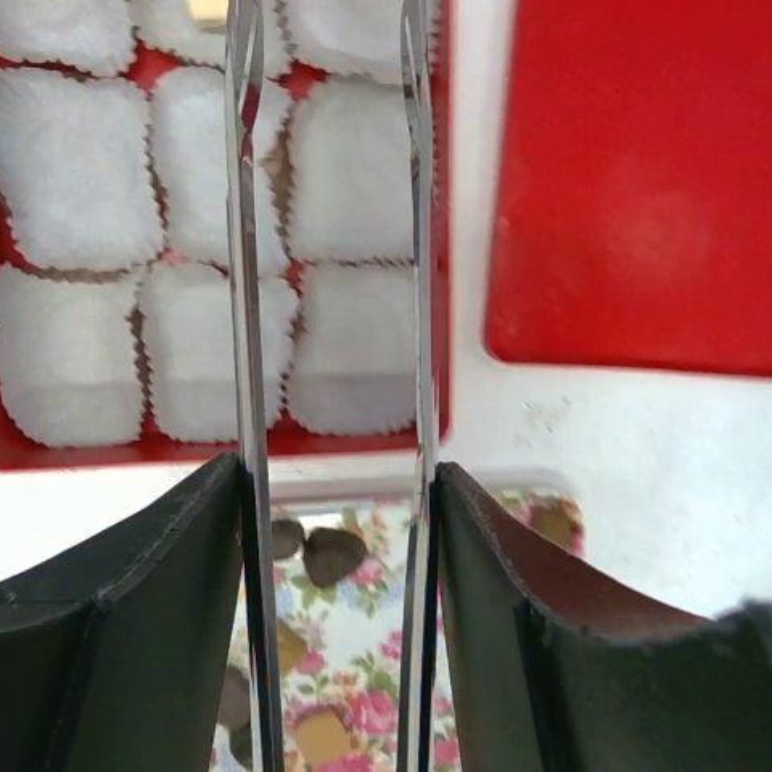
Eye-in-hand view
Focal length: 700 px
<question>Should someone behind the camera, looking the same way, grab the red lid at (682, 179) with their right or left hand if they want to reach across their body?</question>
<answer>Left.</answer>
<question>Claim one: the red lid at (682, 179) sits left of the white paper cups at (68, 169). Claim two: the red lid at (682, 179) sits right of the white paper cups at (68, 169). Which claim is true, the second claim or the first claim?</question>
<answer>The second claim.</answer>
